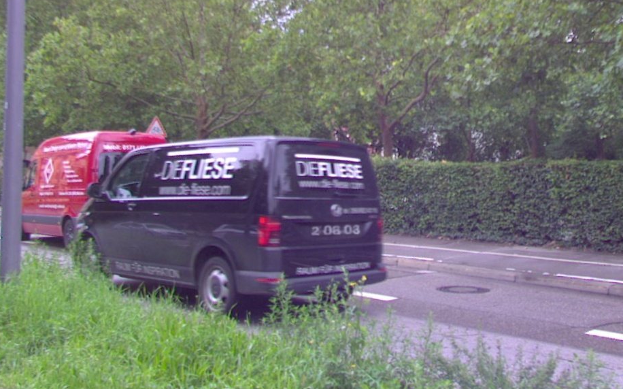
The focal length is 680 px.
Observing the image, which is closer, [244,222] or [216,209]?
[244,222]

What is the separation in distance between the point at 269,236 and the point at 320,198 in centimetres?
71

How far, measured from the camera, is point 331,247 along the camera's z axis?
633 cm

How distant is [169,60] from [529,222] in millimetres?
20480

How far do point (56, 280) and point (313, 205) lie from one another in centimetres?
274

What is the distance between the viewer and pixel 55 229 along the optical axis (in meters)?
16.4

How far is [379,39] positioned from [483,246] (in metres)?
7.01

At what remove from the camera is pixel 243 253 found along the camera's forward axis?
687cm

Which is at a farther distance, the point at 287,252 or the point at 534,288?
the point at 534,288

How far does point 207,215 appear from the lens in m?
7.53

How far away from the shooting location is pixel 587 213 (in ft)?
43.4

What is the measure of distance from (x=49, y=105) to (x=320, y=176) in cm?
2442

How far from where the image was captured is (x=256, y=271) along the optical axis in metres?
6.94

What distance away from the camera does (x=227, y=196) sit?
7457mm

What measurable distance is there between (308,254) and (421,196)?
1.47 m

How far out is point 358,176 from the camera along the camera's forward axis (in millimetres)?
6545

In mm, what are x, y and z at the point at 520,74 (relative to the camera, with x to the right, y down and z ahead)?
(4496, -2514, 14087)

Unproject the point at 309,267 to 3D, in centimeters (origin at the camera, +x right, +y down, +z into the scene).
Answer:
(-1, 65, 636)

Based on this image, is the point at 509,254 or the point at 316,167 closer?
the point at 316,167

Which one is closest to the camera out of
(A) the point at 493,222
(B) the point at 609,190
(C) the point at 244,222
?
(C) the point at 244,222

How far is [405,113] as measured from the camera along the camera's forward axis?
72.5 ft

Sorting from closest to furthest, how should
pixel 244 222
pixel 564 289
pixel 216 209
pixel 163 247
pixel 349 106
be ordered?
pixel 244 222 < pixel 216 209 < pixel 163 247 < pixel 564 289 < pixel 349 106

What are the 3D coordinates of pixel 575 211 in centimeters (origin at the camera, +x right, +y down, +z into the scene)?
(547, 36, 1351)
